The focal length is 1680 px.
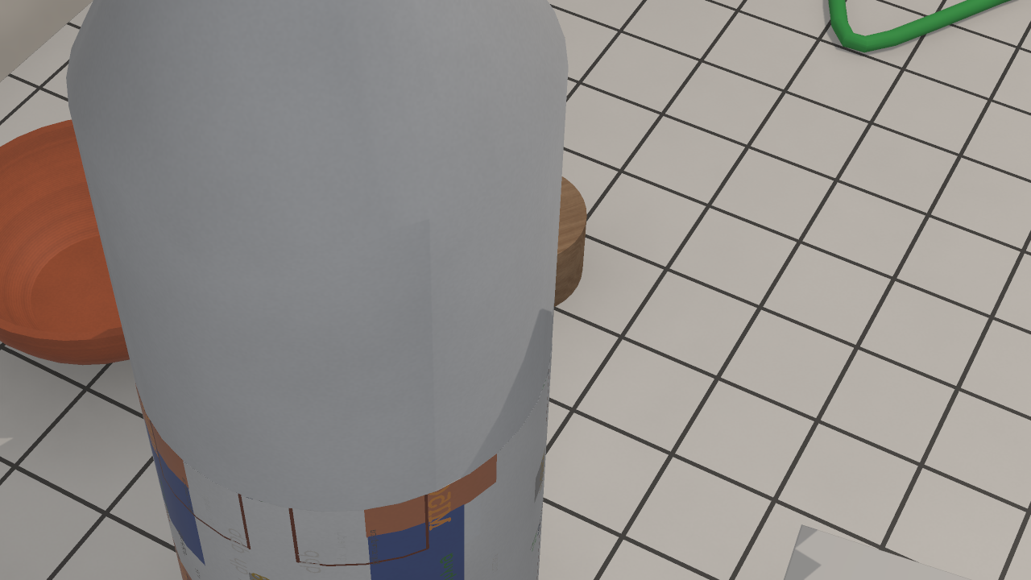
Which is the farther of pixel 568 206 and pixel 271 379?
pixel 568 206

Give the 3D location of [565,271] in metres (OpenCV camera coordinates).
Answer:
(0.017, -0.006, 0.556)

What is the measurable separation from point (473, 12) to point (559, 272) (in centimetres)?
28.8

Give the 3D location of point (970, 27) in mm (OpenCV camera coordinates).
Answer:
(181, -104, 667)

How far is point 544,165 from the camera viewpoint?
0.29m

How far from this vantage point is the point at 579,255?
0.56m

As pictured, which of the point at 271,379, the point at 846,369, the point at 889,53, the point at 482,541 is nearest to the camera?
the point at 271,379

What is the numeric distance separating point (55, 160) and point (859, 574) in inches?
11.93

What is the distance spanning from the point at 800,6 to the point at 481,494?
386 mm

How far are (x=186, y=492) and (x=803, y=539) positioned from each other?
177mm

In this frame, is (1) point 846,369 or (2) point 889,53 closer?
(1) point 846,369

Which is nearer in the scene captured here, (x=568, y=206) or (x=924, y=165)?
(x=568, y=206)

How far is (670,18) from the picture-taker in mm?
667

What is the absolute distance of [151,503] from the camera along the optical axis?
51.1 cm

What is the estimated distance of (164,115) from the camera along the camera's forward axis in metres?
0.27

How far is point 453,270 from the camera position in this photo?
0.28 metres

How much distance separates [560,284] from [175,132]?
30.2 cm

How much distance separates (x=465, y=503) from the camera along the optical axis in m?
0.34

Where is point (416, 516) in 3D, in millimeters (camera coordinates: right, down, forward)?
(-20, 45, 333)

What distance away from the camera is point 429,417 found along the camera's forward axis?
1.021 ft

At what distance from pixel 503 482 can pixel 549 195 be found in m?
0.07

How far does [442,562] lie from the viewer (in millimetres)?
351

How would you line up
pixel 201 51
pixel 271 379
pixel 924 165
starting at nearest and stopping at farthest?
pixel 201 51
pixel 271 379
pixel 924 165
